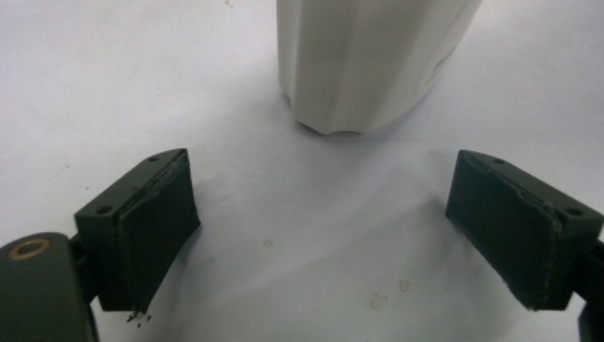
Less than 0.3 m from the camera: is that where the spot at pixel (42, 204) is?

yes

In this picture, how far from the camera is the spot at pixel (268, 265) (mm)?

96

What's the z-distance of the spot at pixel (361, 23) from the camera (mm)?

73

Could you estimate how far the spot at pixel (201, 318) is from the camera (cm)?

8.9

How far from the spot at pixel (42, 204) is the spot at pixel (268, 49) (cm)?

10.1

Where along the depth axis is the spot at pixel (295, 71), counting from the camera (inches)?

3.7

